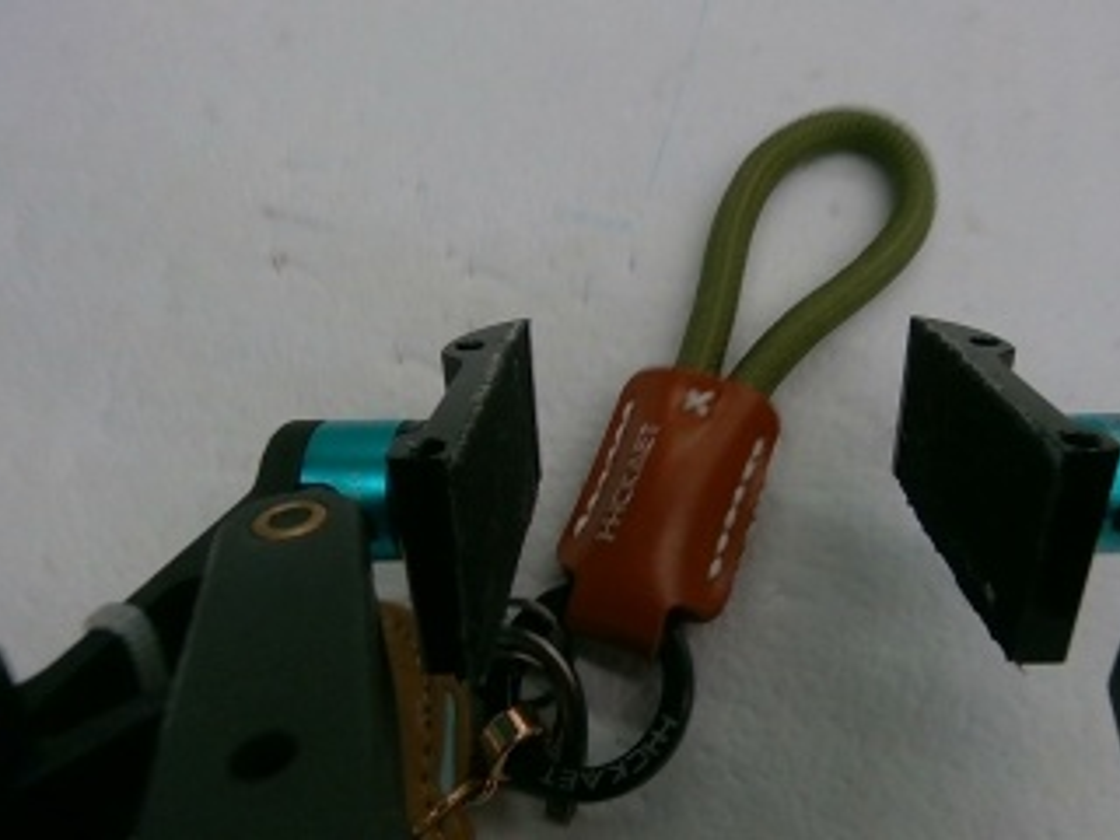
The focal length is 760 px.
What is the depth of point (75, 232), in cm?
13.1
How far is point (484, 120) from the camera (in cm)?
14.2
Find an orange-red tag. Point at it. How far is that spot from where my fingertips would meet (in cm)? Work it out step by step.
Where the fingertips would meet: at (717, 463), depth: about 11.2 cm
Orange-red tag: at (670, 495), depth: about 9.9 cm
Forward = object depth - fingertip depth = 9.9 - 11.2 = -1.3 cm
Right of the fingertips: about -0.7 cm
Down from the fingertips: about 0.3 cm
Straight-line distance = sqrt(forward^2 + right^2 + down^2) = sqrt((-1.3)^2 + (-0.7)^2 + 0.3^2) = 1.5 cm
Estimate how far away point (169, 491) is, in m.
0.113
